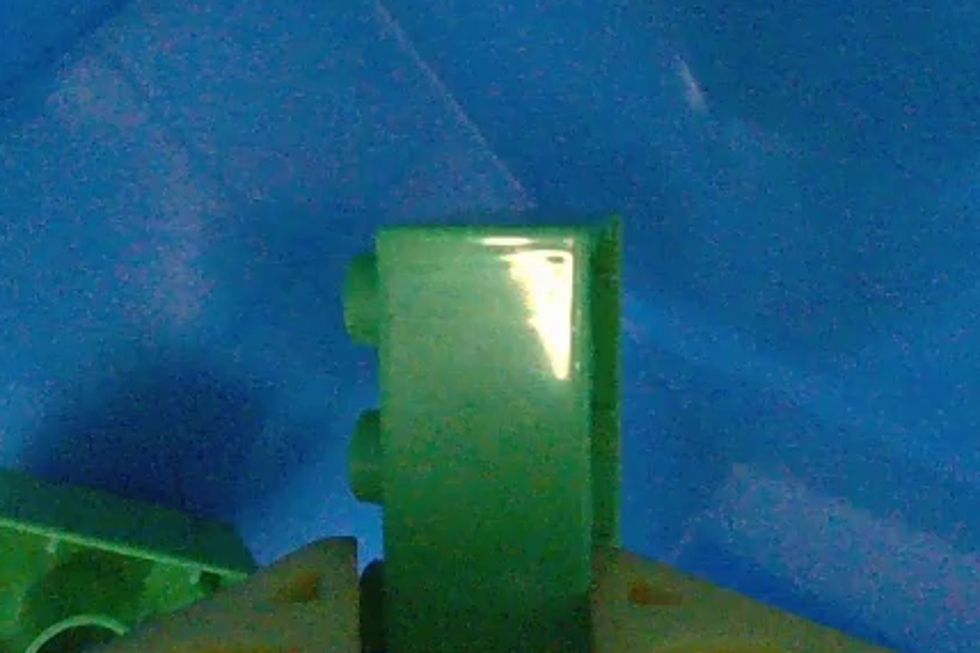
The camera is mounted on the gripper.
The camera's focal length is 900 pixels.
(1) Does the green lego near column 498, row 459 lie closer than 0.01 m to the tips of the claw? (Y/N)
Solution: N.
